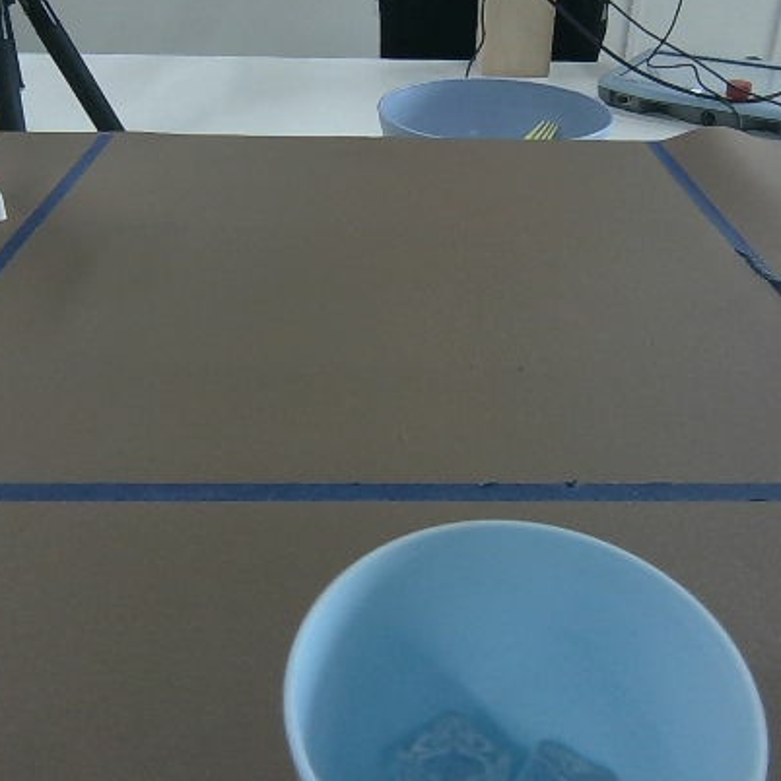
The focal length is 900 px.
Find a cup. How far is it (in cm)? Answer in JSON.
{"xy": [523, 673], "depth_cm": 18.4}
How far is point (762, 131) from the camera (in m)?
1.02
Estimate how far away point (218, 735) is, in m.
0.23
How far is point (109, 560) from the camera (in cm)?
28.8
